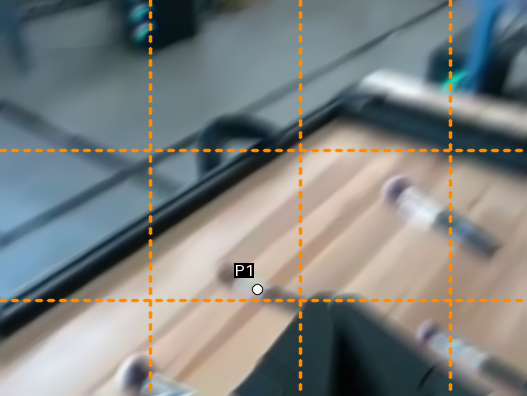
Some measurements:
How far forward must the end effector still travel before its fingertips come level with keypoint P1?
31.2 centimeters
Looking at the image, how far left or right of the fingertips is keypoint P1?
left: 4.3 centimeters
